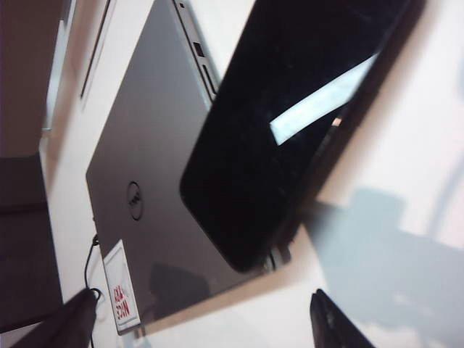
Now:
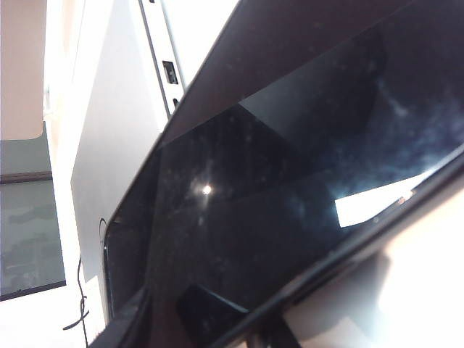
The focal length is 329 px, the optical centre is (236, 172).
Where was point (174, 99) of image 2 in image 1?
[203, 65]
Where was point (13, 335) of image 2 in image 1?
out of view
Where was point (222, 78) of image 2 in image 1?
[243, 35]
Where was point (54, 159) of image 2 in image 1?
[62, 169]
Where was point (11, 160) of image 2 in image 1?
out of view
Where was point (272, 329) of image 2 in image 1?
on the gripper
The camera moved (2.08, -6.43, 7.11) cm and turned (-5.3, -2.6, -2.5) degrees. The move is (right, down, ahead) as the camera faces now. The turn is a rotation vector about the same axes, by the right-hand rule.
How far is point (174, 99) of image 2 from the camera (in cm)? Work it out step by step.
Same point in image 1: (203, 65)
Lens distortion: small
With the camera's turn undone = (203, 65) rotated by (5.3, 2.6, 2.5) degrees = (223, 30)
Disparity in y = 30 - 99 = -69 px
Pixels from centre = 30 - 172 = -142 px
Depth = (focal length * move down - pixels from centre * move ahead) / disparity = (329 * (-6.43) - (-142) * 7.11) / (-69) = (-2115.47 - (-1009.62)) / (-69) = -1105.85 / (-69) = 16.0 cm
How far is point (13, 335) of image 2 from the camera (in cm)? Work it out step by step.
Same point in image 1: out of view, so can't triangulate
Estimated depth ≈ 142.9 cm
